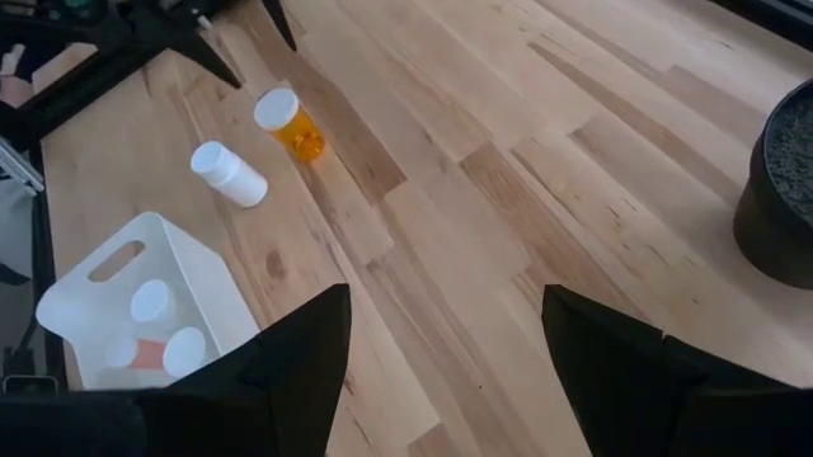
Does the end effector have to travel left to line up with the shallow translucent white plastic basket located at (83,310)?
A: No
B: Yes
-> B
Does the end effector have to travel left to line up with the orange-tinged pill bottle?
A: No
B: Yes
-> B
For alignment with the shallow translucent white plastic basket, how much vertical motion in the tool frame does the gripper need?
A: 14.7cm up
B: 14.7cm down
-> B
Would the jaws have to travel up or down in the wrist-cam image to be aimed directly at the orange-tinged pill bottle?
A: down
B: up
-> B
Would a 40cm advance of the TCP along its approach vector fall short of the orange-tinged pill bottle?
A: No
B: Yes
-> A
